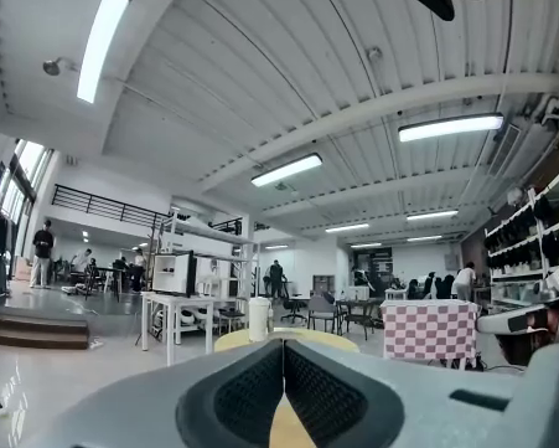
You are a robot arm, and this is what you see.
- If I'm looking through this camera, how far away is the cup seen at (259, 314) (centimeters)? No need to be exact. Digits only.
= 70
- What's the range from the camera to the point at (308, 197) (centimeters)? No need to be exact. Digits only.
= 422
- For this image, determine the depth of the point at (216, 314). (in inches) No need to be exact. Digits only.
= 113
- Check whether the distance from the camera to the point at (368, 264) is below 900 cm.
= yes
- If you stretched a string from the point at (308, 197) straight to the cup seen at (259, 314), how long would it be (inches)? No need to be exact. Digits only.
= 146
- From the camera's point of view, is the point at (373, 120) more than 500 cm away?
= no
